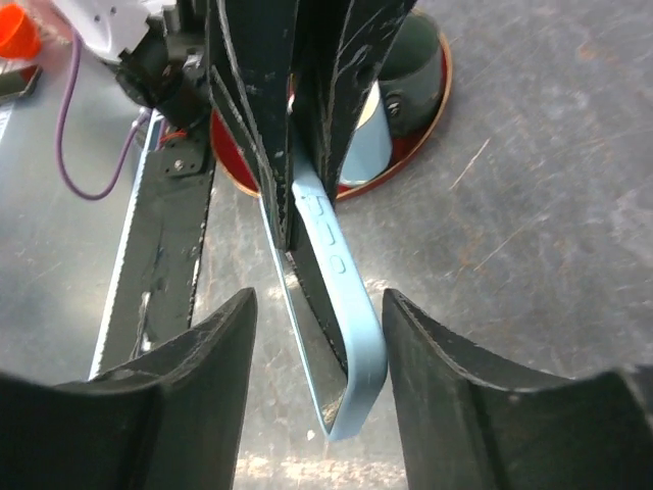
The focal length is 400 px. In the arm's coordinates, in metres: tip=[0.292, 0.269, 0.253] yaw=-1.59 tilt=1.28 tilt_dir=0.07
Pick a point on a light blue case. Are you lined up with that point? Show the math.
Light blue case: pixel (359, 324)
Going straight down, the gripper lands at: (319, 301)
Error right in the picture ≈ 0.020 m
Error up in the picture ≈ -0.015 m
Picture right, in the arm's axes = (cos(yaw), sin(yaw)) = (cos(-1.59), sin(-1.59)) = (-0.019, -1.000)
Picture up, in the arm's axes = (-sin(yaw), cos(yaw)) = (1.000, -0.019)
Move = error right × picture right + error up × picture up = 0.020 × (-0.019, -1.000) + (-0.015) × (1.000, -0.019) = (-0.015, -0.020) m
Goal = tip + move = (0.292, 0.269) + (-0.015, -0.020) = (0.277, 0.249) m
Length of the move = √((-0.015)² + (-0.020)²) = 0.025 m
Lined up (within 0.02 m)? 0.025 ≥ 0.02, so no
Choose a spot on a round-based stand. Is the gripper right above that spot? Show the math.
Round-based stand: pixel (406, 147)
Going straight down, the gripper lands at: (319, 301)
Error right in the picture ≈ 0.026 m
Error up in the picture ≈ 0.220 m
Picture right, in the arm's axes = (cos(yaw), sin(yaw)) = (cos(-1.59), sin(-1.59)) = (-0.019, -1.000)
Picture up, in the arm's axes = (-sin(yaw), cos(yaw)) = (1.000, -0.019)
Move = error right × picture right + error up × picture up = 0.026 × (-0.019, -1.000) + 0.220 × (1.000, -0.019) = (0.220, -0.030) m
Goal = tip + move = (0.292, 0.269) + (0.220, -0.030) = (0.512, 0.239) m
Length of the move = √(0.220² + (-0.030)²) = 0.222 m
Lined up (within 0.02 m)? 0.222 ≥ 0.02, so no
